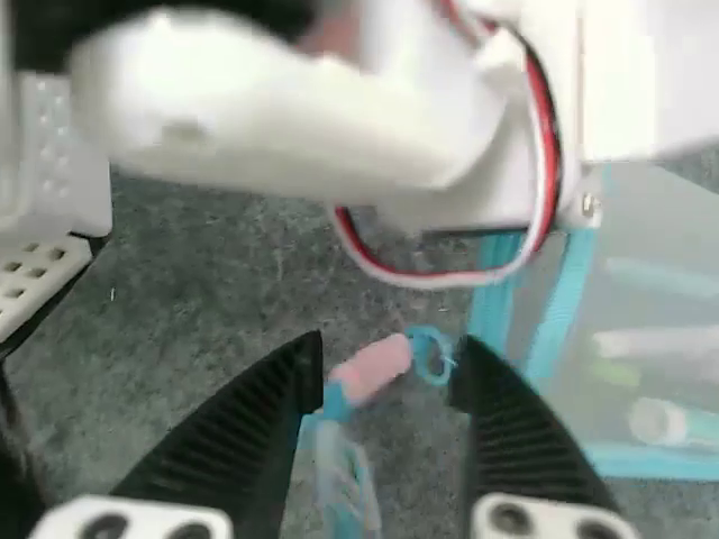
pixel <631, 320> distance from lens - 0.249 m
pixel <169, 414> observed depth - 0.215 m
farther of pixel <646, 449> and pixel <231, 493> - Pixel <646, 449>
pixel <187, 283> depth from viewpoint - 0.218 m
nearest pick (pixel <429, 253>, pixel <265, 384>) - Pixel <265, 384>
point-to-point distance pixel <231, 493>–pixel <646, 449> - 0.225 m
